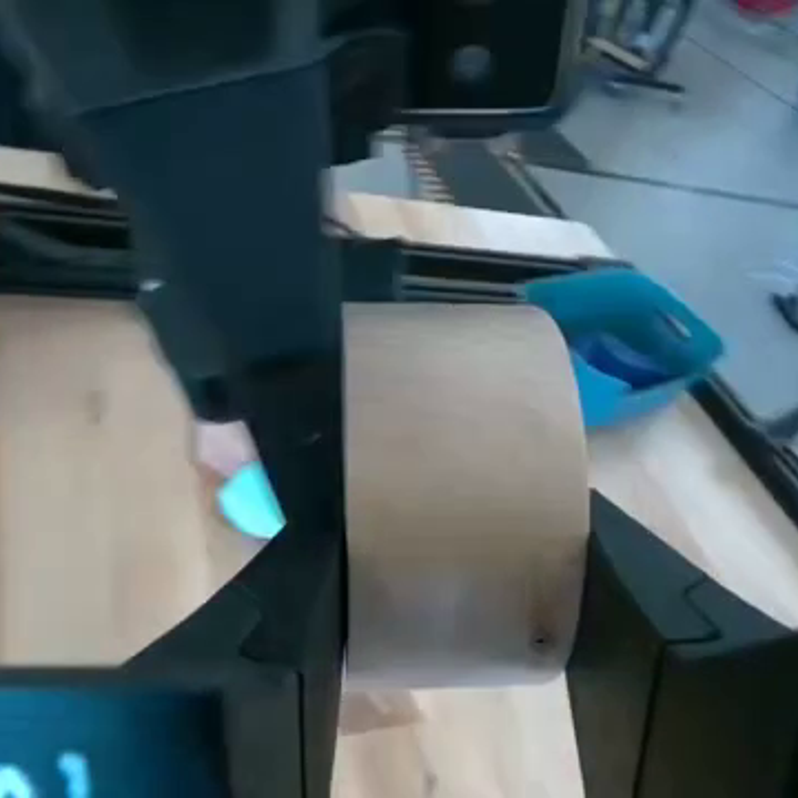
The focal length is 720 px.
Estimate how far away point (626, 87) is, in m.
4.290
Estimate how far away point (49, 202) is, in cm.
48.3
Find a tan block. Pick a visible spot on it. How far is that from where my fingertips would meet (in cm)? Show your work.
Where the fingertips would meet: at (429, 526), depth ≈ 10.9 cm
Tan block: at (457, 479), depth ≈ 8.9 cm
Forward = object depth - fingertip depth = 8.9 - 10.9 = -2.0 cm
Right of the fingertips ≈ 0.2 cm
Down from the fingertips ≈ -0.9 cm
Total distance = √(forward² + right² + down²) = √((-2.0)² + 0.2² + (-0.9)²) = 2.2 cm
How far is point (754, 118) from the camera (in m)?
4.584
